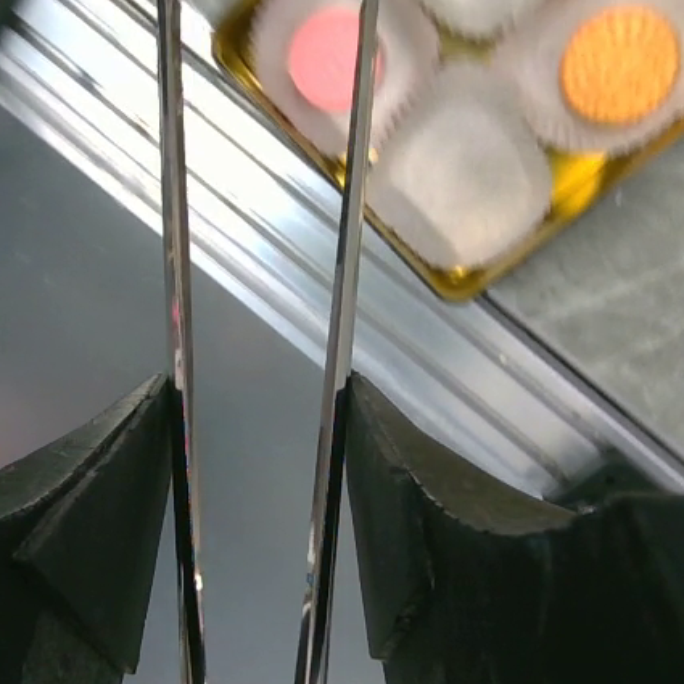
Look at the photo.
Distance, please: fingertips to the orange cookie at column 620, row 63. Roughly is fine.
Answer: 0.24 m.
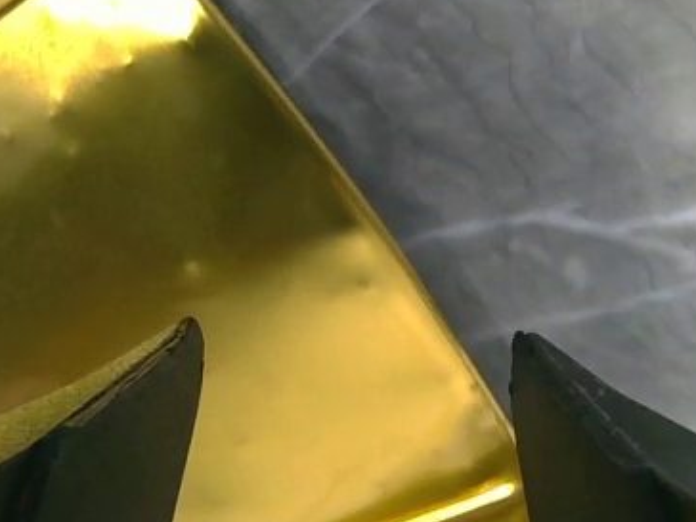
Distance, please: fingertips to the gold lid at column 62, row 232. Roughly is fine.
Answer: 0.07 m.
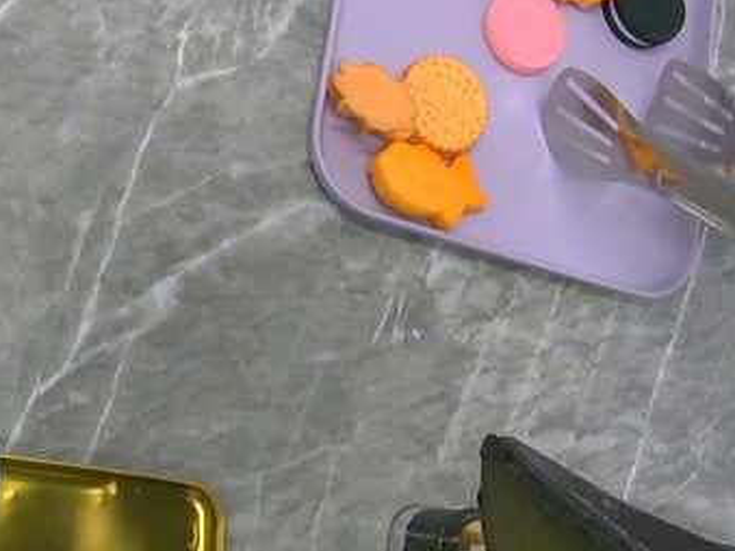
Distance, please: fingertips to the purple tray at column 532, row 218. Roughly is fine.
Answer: 0.32 m.
